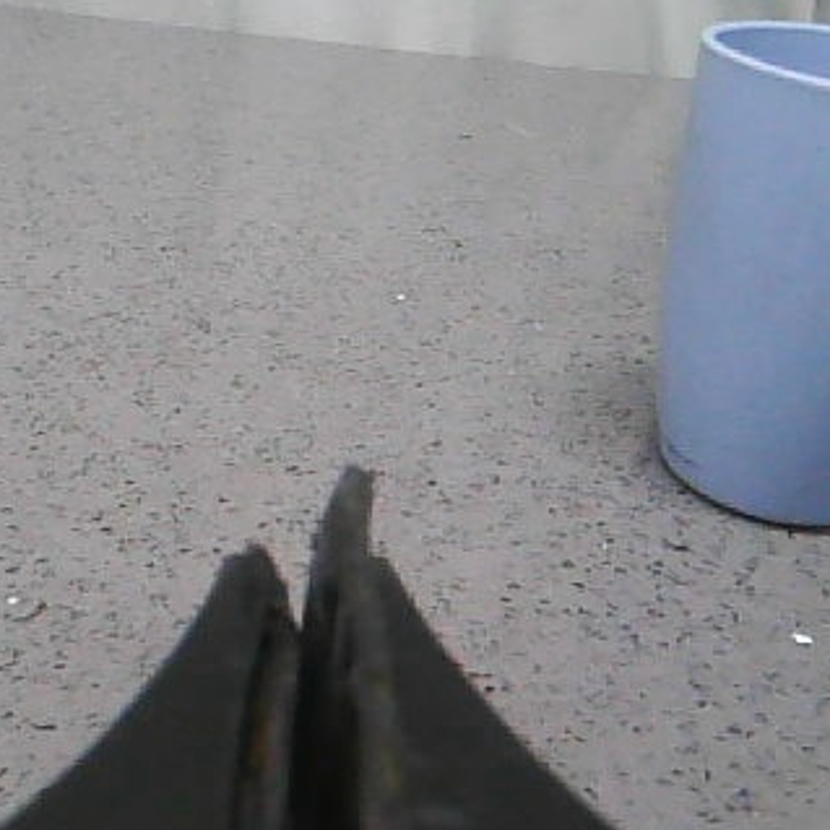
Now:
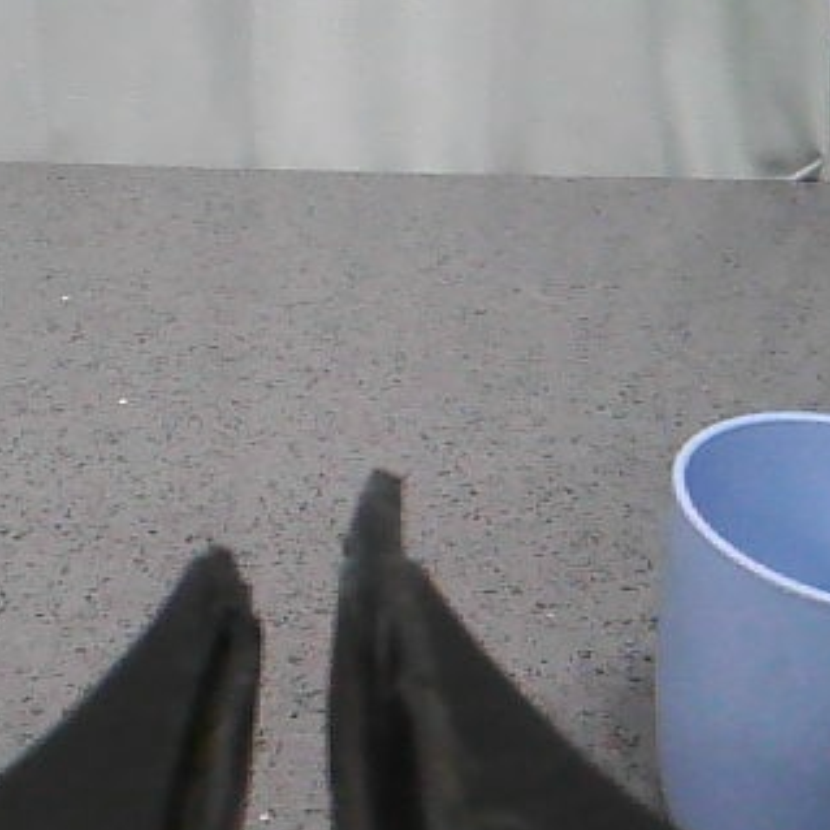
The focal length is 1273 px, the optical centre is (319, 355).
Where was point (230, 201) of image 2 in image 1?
[212, 51]
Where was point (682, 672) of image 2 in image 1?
[699, 253]
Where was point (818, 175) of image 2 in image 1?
hidden
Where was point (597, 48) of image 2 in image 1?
out of view
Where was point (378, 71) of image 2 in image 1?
out of view
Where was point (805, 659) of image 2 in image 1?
out of view
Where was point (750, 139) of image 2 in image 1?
hidden
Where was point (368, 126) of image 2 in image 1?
out of view
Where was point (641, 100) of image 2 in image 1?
out of view
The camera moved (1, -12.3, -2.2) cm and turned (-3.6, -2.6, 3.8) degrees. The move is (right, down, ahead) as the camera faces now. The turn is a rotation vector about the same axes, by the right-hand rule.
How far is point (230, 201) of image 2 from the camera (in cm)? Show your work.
In image 1: (212, 51)
Lens distortion: small
With the camera's turn undone = (212, 51) rotated by (3.6, 2.6, -3.8) degrees = (246, -28)
Parallax in y = -28 - 201 = -229 px
Pixels from centre = -28 - 355 = -383 px
Depth = (focal length * move down - pixels from centre * move ahead) / parallax = (1273 * (-12.3) - (-383) * (-2.2)) / (-229) = (-15657.9 - 842.6) / (-229) = -16500.5 / (-229) = 72.1 cm
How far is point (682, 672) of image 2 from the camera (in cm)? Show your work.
In image 1: (699, 253)
Lens distortion: small
With the camera's turn undone = (699, 253) rotated by (3.6, 2.6, -3.8) degrees = (756, 142)
Parallax in y = 142 - 672 = -530 px
Pixels from centre = 142 - 355 = -213 px
Depth = (focal length * move down - pixels from centre * move ahead) / parallax = (1273 * (-12.3) - (-213) * (-2.2)) / (-530) = (-15657.9 - 468.6) / (-530) = -16126.5 / (-530) = 30.4 cm
